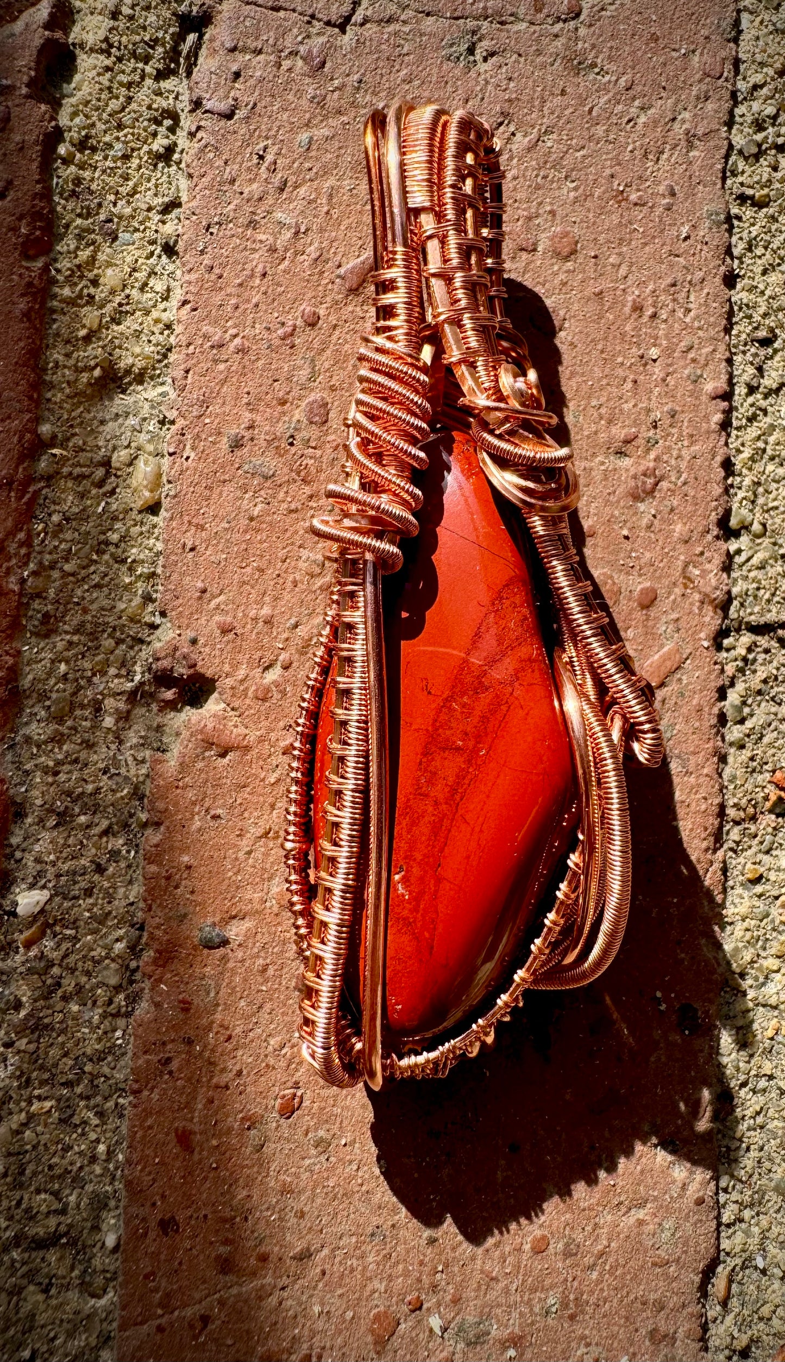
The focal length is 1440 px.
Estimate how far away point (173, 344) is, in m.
0.148
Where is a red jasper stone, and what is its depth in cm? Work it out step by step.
Position in the image: (465, 753)
Opposite edges: (453, 1023), (470, 443)
Size in the image = sqrt((470 - 453)^2 + (1023 - 443)^2) = 580 px
True size: about 5.1 cm
Distance = focal length * true size / size in the image = 1440 * 5.1 / 580 = 12.7 cm
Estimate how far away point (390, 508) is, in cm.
12.4
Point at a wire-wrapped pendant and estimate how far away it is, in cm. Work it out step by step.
Position in the image: (449, 662)
Opposite edges: (443, 111), (449, 1064)
Size in the image = sqrt((449 - 443)^2 + (1064 - 111)^2) = 953 px
True size: about 8.4 cm
Distance = focal length * true size / size in the image = 1440 * 8.4 / 953 = 12.7 cm
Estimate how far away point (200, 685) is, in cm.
14.6
